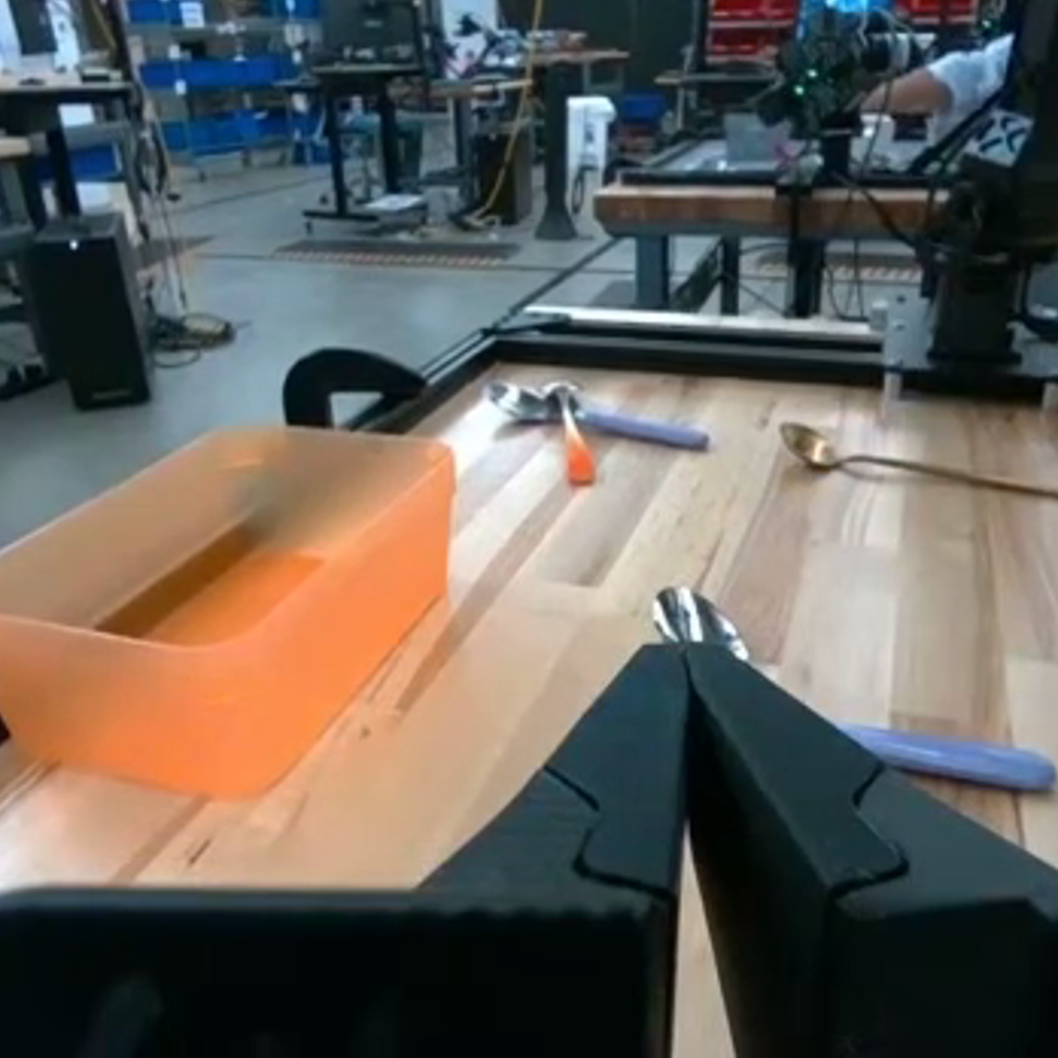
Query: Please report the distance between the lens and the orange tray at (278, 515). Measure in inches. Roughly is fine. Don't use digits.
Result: nineteen inches
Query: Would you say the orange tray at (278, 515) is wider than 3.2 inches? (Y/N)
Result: Y
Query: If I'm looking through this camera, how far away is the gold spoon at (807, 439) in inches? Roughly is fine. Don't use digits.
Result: twenty-four inches
